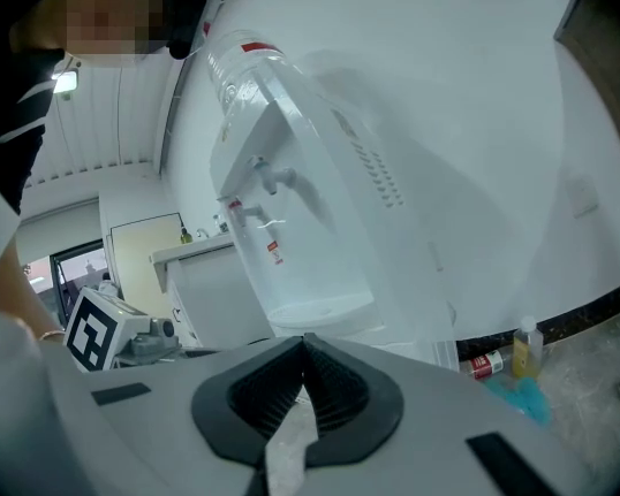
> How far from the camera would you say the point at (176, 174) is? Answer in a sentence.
The range from the camera to the point at (176, 174) is 1664 mm.
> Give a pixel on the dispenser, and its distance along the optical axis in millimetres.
(293, 220), 280 mm
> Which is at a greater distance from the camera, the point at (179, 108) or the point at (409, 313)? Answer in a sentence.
Between the point at (179, 108) and the point at (409, 313), the one lying at greater depth is the point at (179, 108).
